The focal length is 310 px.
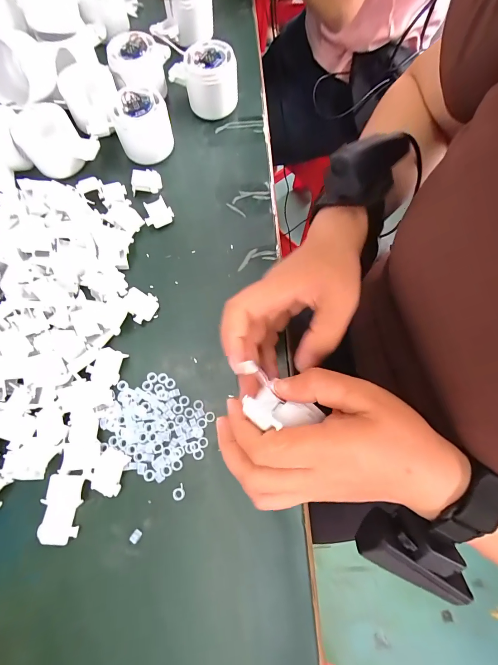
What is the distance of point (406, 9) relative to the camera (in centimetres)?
53.6

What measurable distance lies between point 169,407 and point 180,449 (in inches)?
1.44

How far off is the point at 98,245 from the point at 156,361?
12.8 centimetres

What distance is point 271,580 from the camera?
22.6cm

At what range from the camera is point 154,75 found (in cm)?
40.0

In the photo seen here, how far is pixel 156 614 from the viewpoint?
0.221 m

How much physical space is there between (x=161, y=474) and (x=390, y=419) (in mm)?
179

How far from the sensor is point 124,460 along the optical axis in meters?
0.249

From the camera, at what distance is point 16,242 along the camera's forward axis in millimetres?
293

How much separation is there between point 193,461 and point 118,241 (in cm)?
22.3

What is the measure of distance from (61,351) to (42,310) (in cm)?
4.6

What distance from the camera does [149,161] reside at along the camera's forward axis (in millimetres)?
366

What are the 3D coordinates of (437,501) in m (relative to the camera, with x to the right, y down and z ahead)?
(0.119, 0.109, 0.200)

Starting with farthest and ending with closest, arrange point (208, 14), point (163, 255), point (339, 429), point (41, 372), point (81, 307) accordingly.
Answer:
point (208, 14), point (163, 255), point (81, 307), point (41, 372), point (339, 429)

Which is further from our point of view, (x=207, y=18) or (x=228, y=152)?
(x=207, y=18)

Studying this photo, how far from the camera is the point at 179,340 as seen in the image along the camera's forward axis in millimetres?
294

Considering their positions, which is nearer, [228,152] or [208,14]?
[228,152]

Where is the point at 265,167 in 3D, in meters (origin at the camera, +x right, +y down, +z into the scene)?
(0.017, -0.187, 0.366)

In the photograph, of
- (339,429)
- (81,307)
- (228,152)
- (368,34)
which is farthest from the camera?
(368,34)

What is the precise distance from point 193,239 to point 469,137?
23.2cm

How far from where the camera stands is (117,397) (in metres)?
0.268

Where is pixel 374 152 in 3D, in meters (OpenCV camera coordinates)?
(0.092, -0.131, 0.240)

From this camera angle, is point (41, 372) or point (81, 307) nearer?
point (41, 372)
